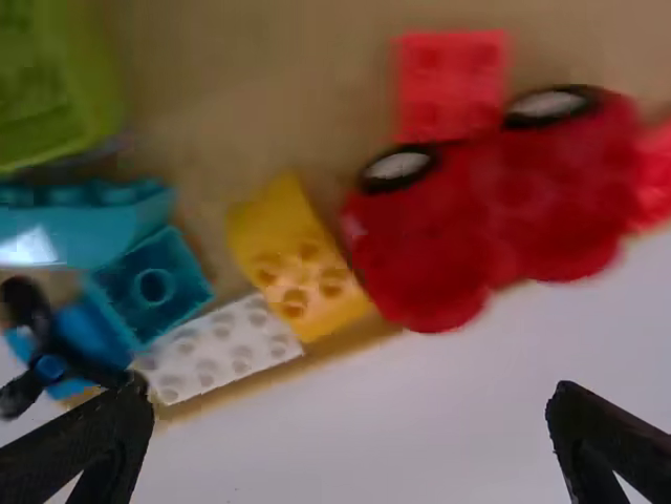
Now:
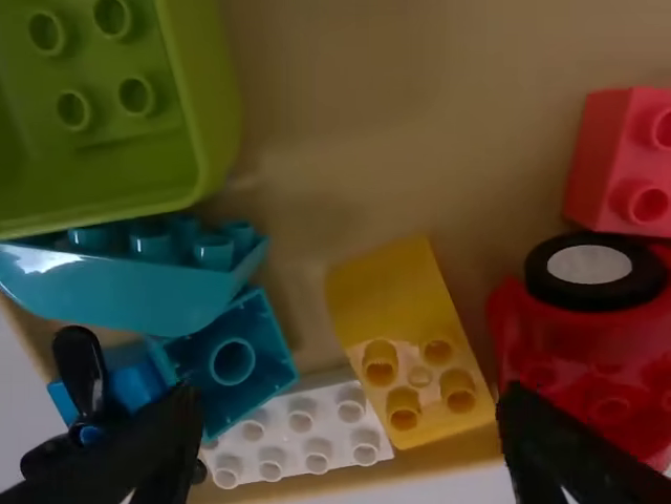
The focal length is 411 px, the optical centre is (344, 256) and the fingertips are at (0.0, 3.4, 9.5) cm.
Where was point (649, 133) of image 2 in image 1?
[422, 67]
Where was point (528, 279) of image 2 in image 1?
[362, 184]
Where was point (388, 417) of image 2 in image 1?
[286, 315]
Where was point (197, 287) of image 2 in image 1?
[106, 225]
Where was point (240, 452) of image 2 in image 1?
[179, 370]
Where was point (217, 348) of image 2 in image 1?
[139, 276]
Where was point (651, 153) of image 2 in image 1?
[425, 80]
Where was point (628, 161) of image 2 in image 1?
[411, 88]
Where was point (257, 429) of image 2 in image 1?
[189, 348]
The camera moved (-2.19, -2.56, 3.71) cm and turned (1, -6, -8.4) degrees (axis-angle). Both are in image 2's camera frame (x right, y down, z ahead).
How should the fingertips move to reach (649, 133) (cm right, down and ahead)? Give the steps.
In image 1: (422, 67)
Lens distortion: small
Corrected for the turn = (422, 67) rotated by (-1, 6, 8.4) degrees = (494, 87)
Disparity in x = 494 - 649 = -155 px
Pixels from centre = 494 - 344 = 150 px
Depth = (focal length * move right - pixels from centre * move ahead) / disparity = (411 * (-2.19) - 150 * 3.71) / (-155) = (-900.09 - 556.5) / (-155) = -1456.59 / (-155) = 9.4 cm
Right of the camera = (x - centre x) * depth / focal length = (649 - 344) * 9.4 / 411 = 7.0 cm
Down from the camera = (y - centre y) * depth / focal length = (133 - 256) * 9.4 / 411 = -2.8 cm
From the fingertips = (right, down, depth) - fingertips = (7.0, -2.8, 9.4) - (0.0, 3.4, 9.5) = (7.0, -6.2, -0.1) cm
Between the fingers? no
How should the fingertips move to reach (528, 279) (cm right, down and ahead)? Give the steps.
In image 1: (362, 184)
Lens distortion: small
Corrected for the turn = (362, 184) rotated by (-1, 6, 8.4) degrees = (415, 197)
Disparity in x = 415 - 528 = -113 px
Pixels from centre = 415 - 344 = 71 px
Depth = (focal length * move right - pixels from centre * move ahead) / disparity = (411 * (-2.19) - 71 * 3.71) / (-113) = (-900.09 - 263.41) / (-113) = -1163.5 / (-113) = 10.3 cm
Right of the camera = (x - centre x) * depth / focal length = (528 - 344) * 10.3 / 411 = 4.6 cm
Down from the camera = (y - centre y) * depth / focal length = (279 - 256) * 10.3 / 411 = 0.6 cm
From the fingertips = (right, down, depth) - fingertips = (4.6, 0.6, 10.3) - (0.0, 3.4, 9.5) = (4.6, -2.8, 0.8) cm
Between the fingers? no
